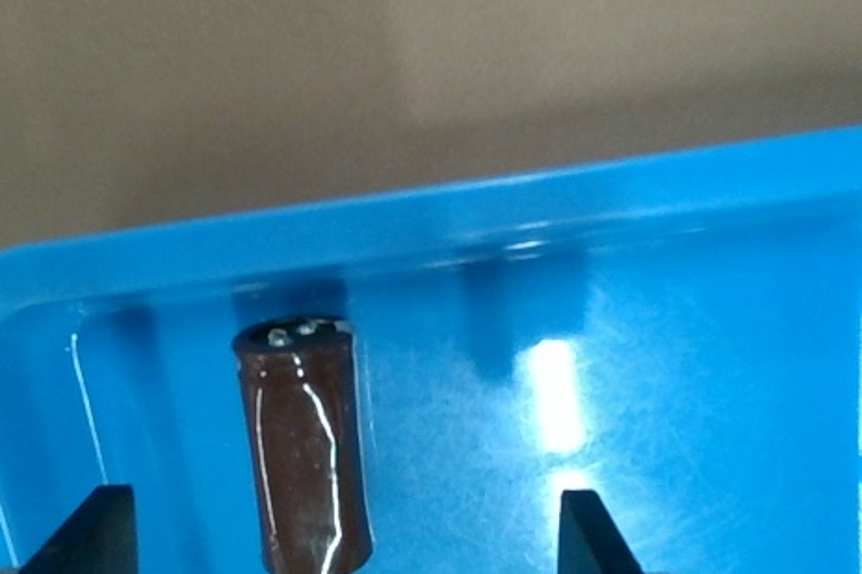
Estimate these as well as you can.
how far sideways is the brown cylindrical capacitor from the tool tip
left by 1.0 cm

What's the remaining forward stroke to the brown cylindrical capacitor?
0.6 cm

